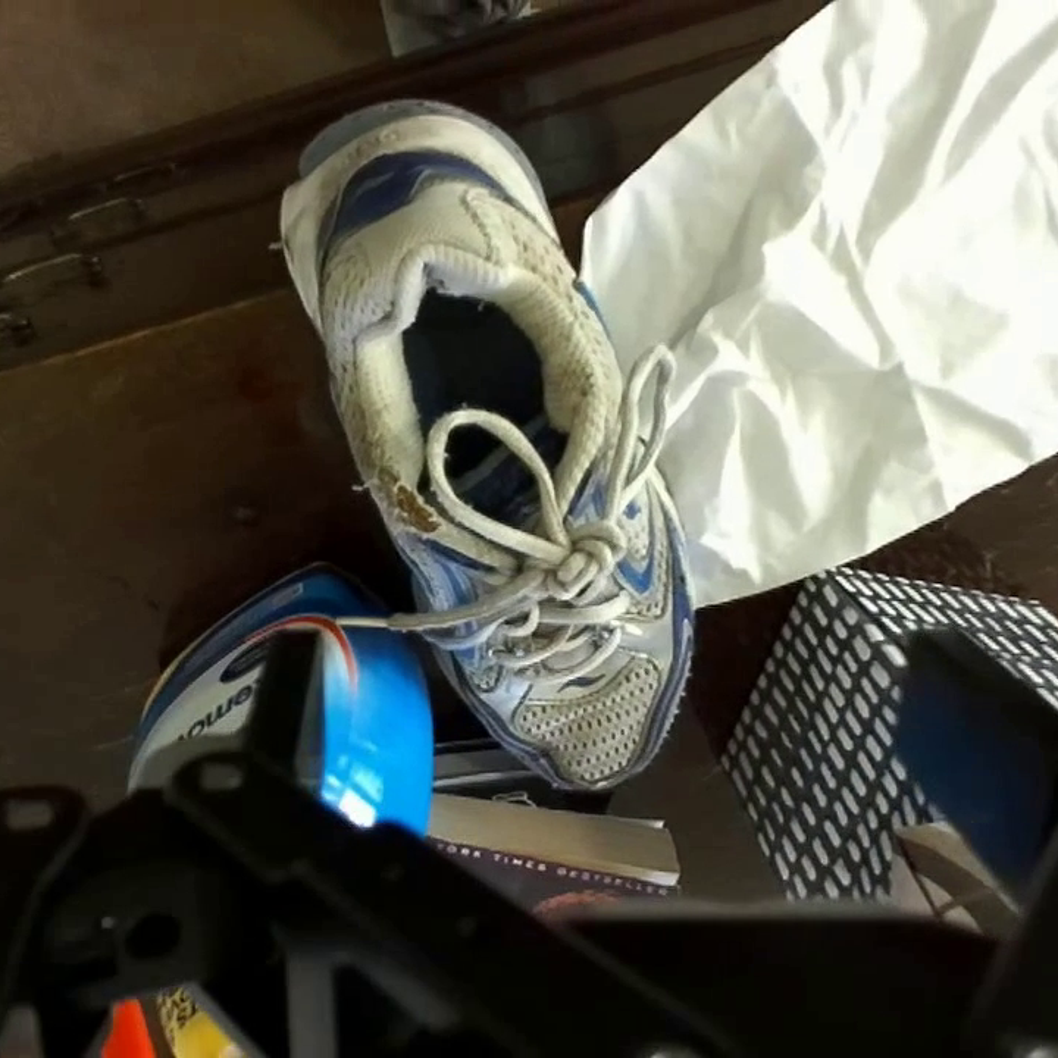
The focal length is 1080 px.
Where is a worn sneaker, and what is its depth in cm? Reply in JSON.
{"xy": [501, 428], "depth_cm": 30.3}
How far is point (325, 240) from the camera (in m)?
0.335
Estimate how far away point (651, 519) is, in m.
0.364
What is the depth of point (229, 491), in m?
0.418
